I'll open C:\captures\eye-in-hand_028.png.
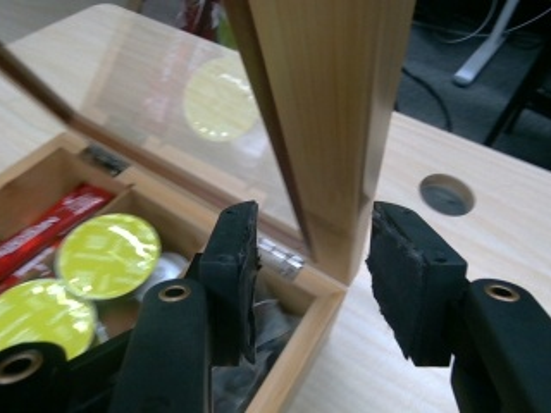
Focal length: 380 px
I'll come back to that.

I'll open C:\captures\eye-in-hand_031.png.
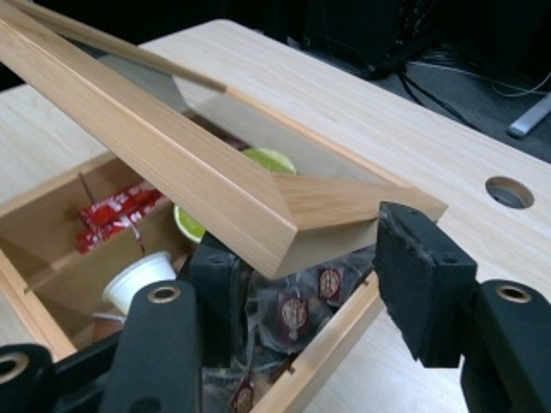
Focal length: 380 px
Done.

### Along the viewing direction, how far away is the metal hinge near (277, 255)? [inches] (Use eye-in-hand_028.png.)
Roughly 8 inches from the viewpoint.

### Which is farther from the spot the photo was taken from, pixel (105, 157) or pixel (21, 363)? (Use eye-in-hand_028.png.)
pixel (105, 157)

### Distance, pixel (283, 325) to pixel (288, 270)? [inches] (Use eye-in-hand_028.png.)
Around 1 inch.

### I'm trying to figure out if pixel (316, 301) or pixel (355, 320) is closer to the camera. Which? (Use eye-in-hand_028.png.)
The closer one is pixel (316, 301).

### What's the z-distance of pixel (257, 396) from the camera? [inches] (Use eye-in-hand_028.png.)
Around 7 inches.

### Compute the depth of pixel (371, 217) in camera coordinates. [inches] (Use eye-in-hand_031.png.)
Approximately 4 inches.

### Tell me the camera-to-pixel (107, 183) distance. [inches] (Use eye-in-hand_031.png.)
About 12 inches from the camera.

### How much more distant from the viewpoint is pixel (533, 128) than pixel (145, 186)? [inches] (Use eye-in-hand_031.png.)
It's 50 inches deeper.

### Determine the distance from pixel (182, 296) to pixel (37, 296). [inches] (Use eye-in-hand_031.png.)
They're about 8 inches apart.

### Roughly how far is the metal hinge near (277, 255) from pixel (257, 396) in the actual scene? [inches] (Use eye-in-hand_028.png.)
About 3 inches.

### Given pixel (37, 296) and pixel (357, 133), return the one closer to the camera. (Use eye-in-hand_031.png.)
It looks like pixel (37, 296) is nearer.

